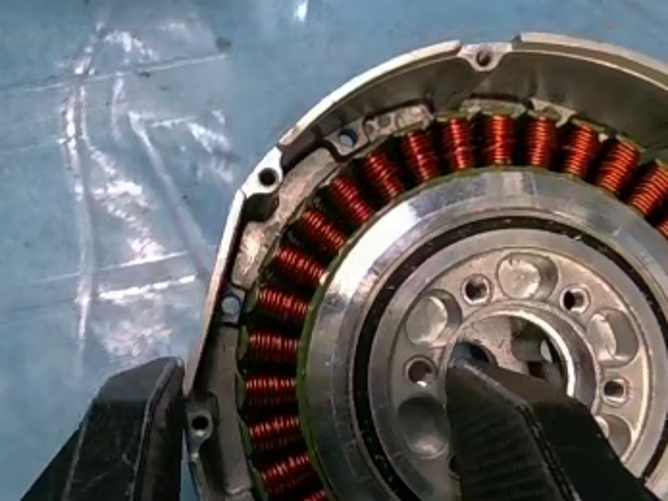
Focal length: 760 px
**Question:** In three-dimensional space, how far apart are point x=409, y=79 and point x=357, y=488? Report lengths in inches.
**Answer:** Approximately 2.3 inches

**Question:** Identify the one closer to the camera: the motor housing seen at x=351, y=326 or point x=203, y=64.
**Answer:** The motor housing seen at x=351, y=326

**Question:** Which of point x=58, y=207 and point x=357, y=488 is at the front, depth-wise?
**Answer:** Point x=357, y=488

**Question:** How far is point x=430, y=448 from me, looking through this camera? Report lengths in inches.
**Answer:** Approximately 4.2 inches

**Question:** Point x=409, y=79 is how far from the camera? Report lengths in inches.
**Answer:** Approximately 4.5 inches

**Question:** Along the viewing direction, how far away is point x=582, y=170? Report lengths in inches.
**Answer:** Approximately 4.6 inches

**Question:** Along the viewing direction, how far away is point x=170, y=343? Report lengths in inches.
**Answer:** Approximately 5.2 inches

